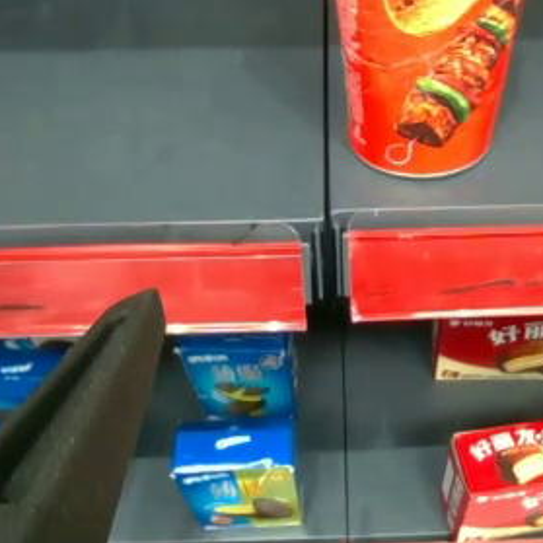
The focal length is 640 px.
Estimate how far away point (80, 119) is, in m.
0.32
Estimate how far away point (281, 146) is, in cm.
30.4
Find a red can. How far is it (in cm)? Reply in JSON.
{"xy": [419, 71], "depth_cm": 25.0}
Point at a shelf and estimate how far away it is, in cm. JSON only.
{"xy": [39, 119], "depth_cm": 31.5}
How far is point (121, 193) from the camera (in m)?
0.28
